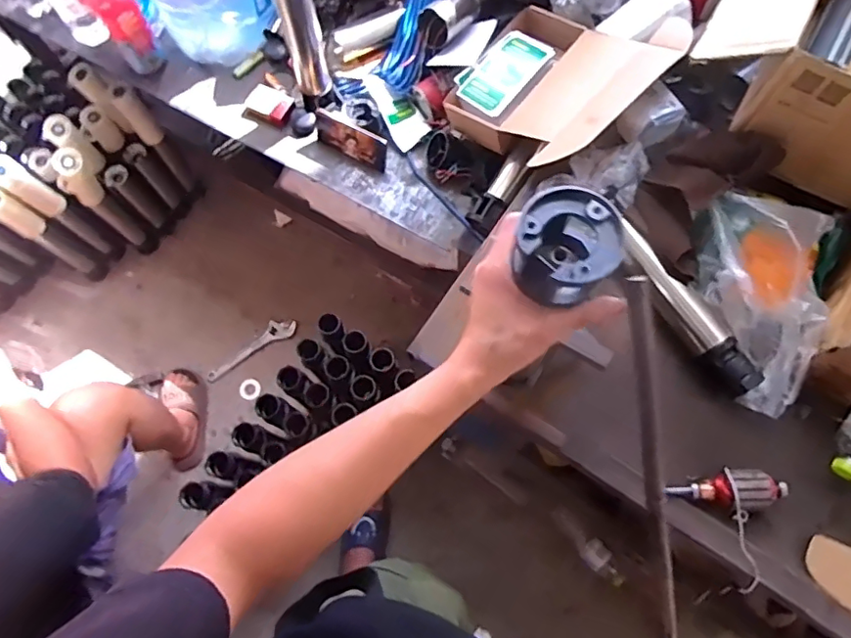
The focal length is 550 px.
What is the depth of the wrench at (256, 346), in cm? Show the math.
Opposite edges: (207, 375), (297, 323)
Real span parallel to the image plane ≈ 30.4 cm
Apparent span = √((297 − 207)² + (375 − 323)²) = 104 px
Distance = focal length × real span / apparent span = 550 × 30.4 / 104 = 160.8 cm
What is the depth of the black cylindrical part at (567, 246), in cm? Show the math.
Opposite edges: (567, 184), (567, 308)
Real span parallel to the image plane ≈ 9.1 cm
Apparent span = 308 − 184 = 124 px
Distance = focal length × real span / apparent span = 550 × 9.1 / 124 = 40.4 cm
